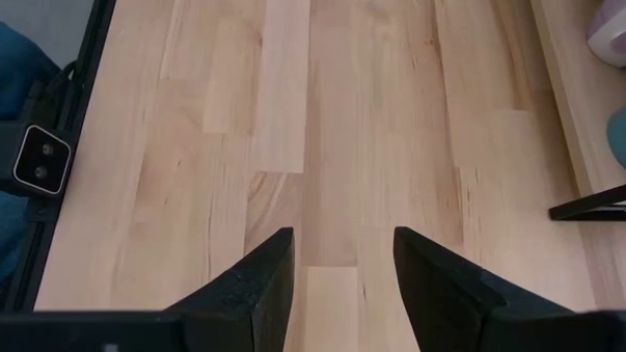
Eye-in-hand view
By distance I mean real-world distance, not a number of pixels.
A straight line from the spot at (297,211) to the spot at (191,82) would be 159mm long.
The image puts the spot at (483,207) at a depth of 299mm.
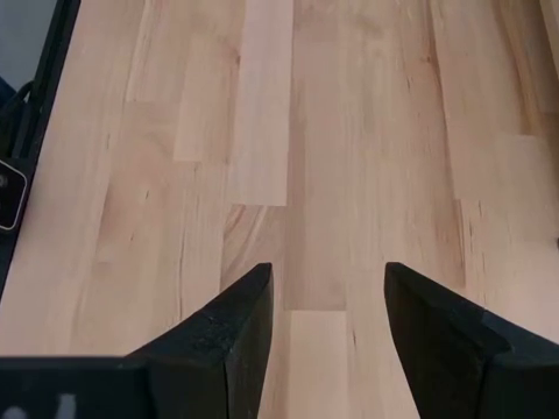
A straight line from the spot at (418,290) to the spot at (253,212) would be 218mm long.
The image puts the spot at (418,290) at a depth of 84mm.
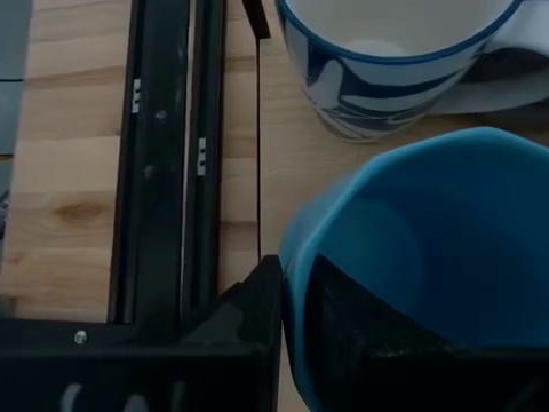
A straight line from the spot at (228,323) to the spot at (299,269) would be 26mm long.
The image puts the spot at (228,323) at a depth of 65mm.
